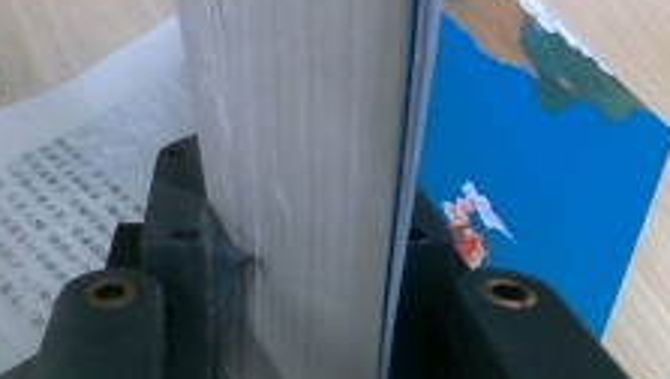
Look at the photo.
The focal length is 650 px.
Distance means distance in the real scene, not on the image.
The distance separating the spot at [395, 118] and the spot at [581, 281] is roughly 0.210 m.
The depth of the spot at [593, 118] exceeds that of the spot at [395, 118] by 0.224 m.
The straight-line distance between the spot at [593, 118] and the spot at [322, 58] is 0.247 m.
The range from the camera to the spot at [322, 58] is 0.071 m.
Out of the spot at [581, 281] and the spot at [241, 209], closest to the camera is the spot at [241, 209].
